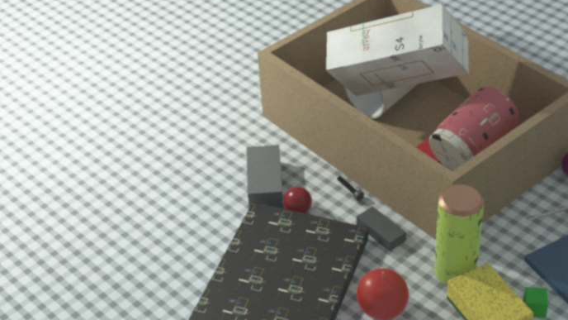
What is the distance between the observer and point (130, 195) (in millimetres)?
1450

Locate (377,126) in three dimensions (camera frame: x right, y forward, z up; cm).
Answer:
(12.3, 134.6, 4.3)

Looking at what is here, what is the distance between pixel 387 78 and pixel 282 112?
175 millimetres

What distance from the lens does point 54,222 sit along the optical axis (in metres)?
1.417

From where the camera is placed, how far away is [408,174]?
1.331m

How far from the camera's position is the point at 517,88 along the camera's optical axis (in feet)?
4.801

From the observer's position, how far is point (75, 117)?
1.588 metres

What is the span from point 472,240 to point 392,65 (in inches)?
11.09

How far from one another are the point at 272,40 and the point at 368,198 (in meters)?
0.413

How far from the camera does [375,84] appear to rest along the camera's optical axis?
1442mm

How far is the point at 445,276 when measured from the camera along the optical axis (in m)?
1.281

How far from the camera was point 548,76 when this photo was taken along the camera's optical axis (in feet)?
4.611

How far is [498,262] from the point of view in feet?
4.326

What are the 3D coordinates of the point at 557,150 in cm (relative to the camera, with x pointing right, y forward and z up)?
(37.6, 141.5, 1.3)

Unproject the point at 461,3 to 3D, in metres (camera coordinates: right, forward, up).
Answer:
(0.304, 1.762, 0.268)
